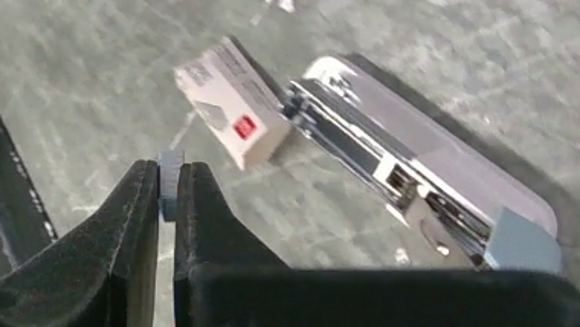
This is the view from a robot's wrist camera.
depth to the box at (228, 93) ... 11.4 inches
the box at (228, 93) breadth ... 1.2 inches
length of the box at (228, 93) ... 2.1 inches
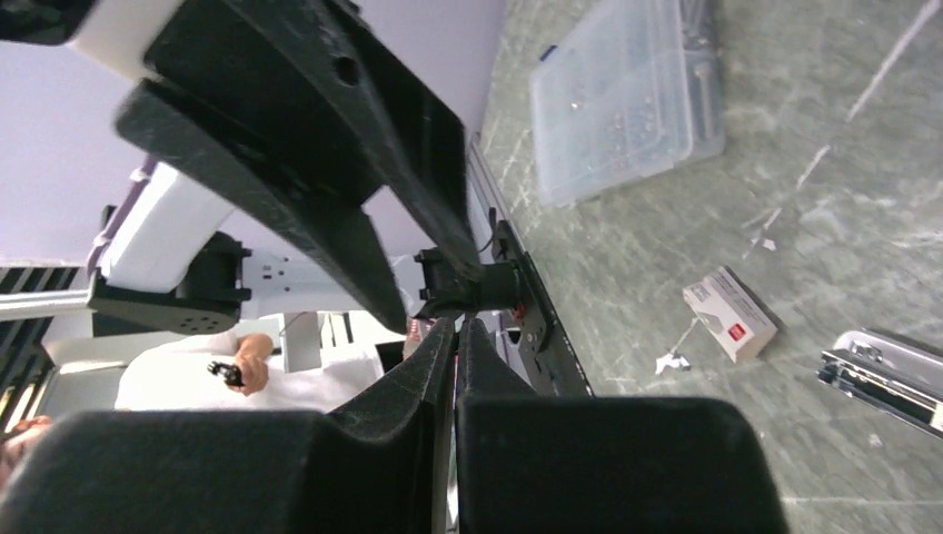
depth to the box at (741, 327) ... 11.2 inches
